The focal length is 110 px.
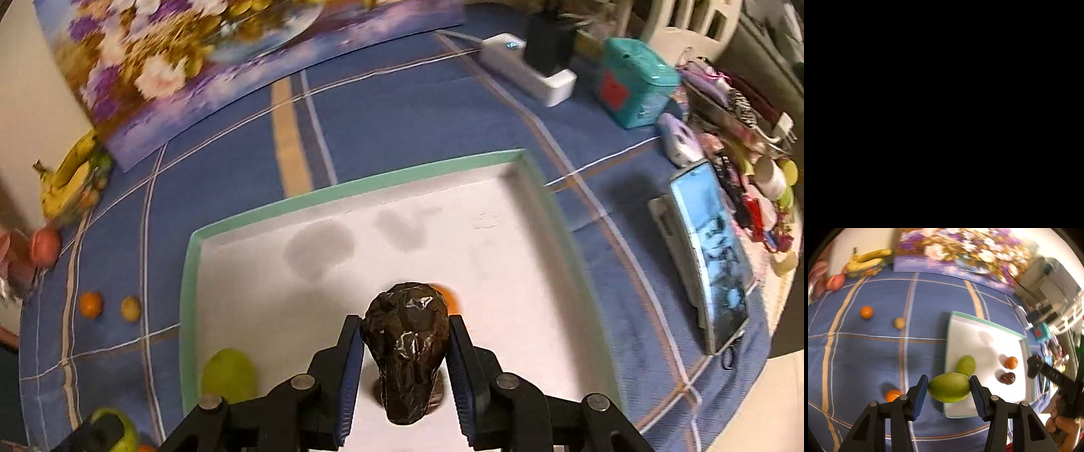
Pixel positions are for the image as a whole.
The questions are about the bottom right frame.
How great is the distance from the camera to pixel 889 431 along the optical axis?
131 millimetres

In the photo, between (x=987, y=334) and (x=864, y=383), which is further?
(x=987, y=334)

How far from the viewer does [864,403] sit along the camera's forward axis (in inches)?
5.39

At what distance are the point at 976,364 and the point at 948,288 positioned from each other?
10.27 inches

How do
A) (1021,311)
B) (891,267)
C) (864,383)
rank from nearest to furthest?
(864,383) → (891,267) → (1021,311)

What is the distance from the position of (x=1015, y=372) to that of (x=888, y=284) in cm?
48.5

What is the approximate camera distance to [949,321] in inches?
8.89

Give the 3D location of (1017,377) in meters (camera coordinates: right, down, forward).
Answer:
(0.212, 0.086, 0.261)

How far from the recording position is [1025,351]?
30.2 centimetres

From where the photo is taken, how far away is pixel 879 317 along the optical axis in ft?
0.688

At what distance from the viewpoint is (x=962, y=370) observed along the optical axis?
0.188 m

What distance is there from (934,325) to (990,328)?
16.0cm

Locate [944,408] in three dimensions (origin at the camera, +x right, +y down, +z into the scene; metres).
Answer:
(-0.005, 0.100, 0.159)

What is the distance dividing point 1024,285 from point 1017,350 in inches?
19.80

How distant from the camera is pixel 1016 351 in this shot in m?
0.298

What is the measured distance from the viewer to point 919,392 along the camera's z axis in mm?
82

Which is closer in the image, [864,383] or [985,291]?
[864,383]
